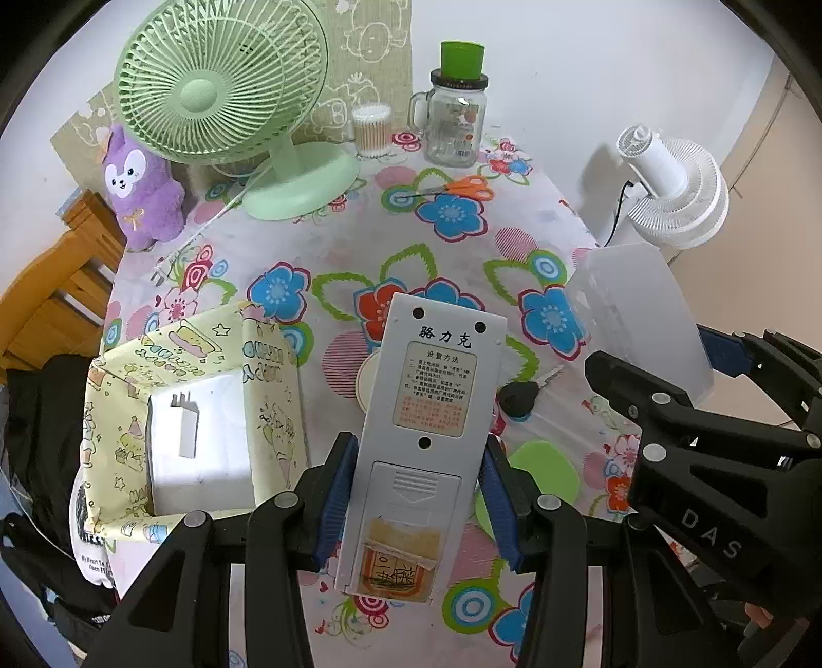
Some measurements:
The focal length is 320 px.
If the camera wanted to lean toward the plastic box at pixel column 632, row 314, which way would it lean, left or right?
Right
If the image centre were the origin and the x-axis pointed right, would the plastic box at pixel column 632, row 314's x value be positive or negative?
Positive
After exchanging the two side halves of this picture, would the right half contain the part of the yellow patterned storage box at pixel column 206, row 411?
Yes
